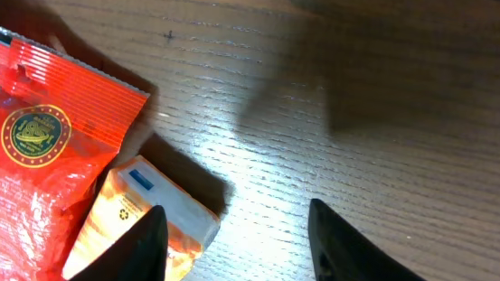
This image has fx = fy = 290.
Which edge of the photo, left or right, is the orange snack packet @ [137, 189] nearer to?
left

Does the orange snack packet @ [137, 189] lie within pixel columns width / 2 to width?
no

